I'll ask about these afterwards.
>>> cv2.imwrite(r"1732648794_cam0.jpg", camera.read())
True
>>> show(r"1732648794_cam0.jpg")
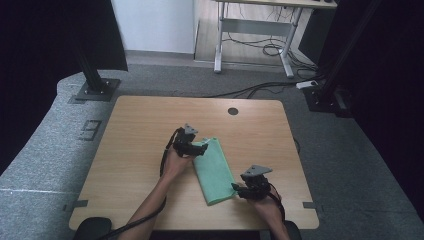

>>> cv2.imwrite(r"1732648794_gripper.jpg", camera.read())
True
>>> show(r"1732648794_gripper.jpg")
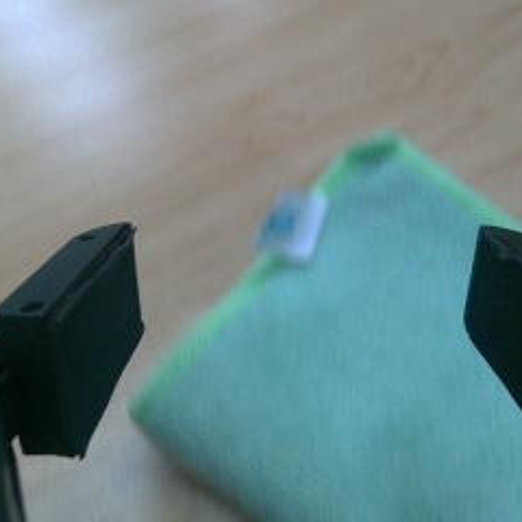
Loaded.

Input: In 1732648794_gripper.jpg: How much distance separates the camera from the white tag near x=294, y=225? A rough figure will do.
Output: About 18cm
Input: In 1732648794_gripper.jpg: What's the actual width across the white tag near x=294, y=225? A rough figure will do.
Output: About 2cm
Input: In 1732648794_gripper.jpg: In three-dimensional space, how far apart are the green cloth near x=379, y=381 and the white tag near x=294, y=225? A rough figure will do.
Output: About 6cm
